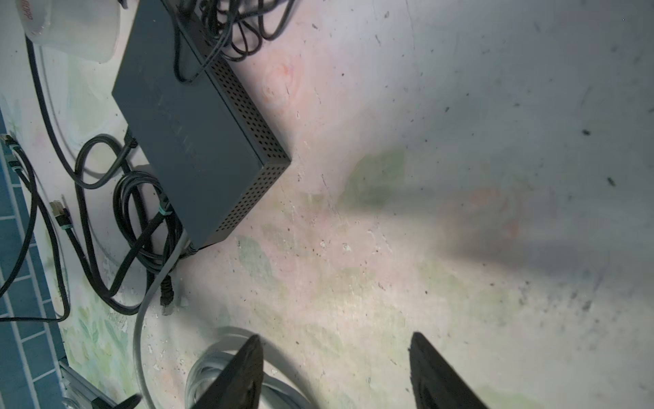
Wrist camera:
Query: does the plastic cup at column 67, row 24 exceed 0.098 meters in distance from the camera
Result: Yes
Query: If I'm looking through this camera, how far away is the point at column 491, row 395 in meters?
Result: About 0.126 meters
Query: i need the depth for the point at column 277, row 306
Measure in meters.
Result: About 0.189 meters
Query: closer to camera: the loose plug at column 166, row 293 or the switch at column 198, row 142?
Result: The switch
